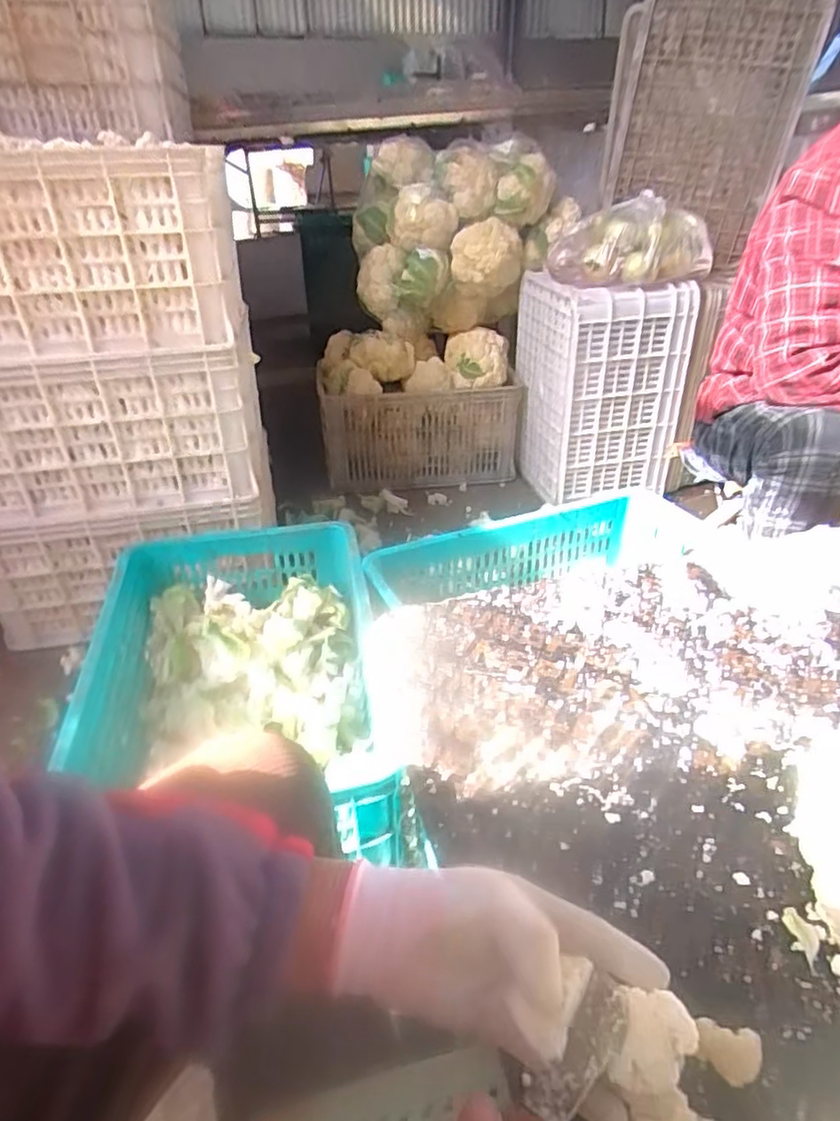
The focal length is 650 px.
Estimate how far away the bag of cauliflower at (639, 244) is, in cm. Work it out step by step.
Edge pixels: (546, 261), (710, 241)
True size ≈ 36.2 cm
Apparent size = √((710 − 546)² + (261 − 241)²) = 165 px
Depth = focal length × true size ÷ apparent size = 650 × 36.2 ÷ 165 = 142.6 cm
